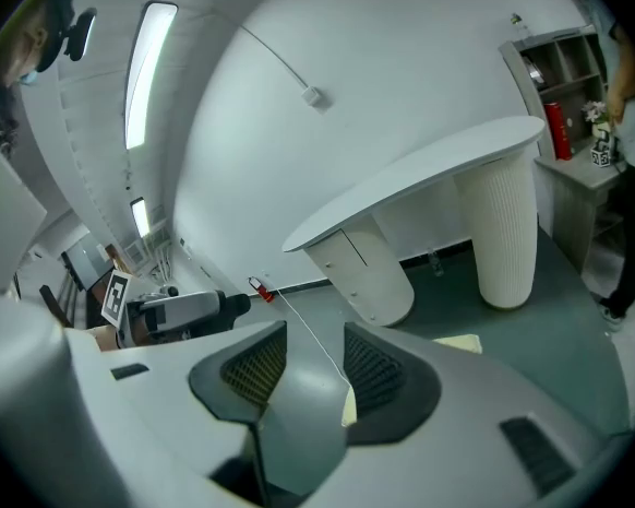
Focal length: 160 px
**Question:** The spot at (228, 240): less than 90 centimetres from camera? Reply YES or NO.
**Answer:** NO

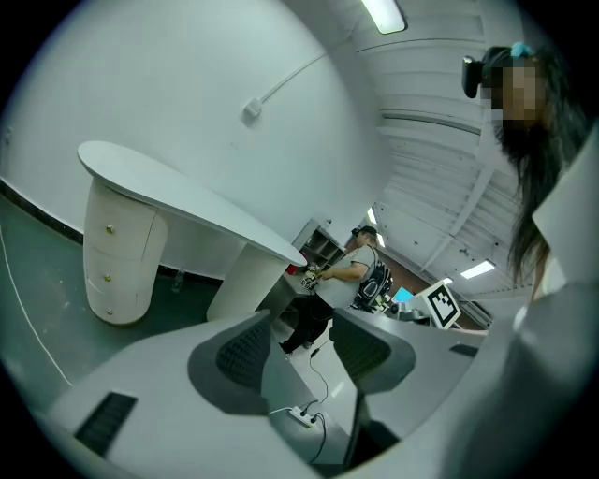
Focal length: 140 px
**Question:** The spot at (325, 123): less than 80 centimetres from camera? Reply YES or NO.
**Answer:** NO

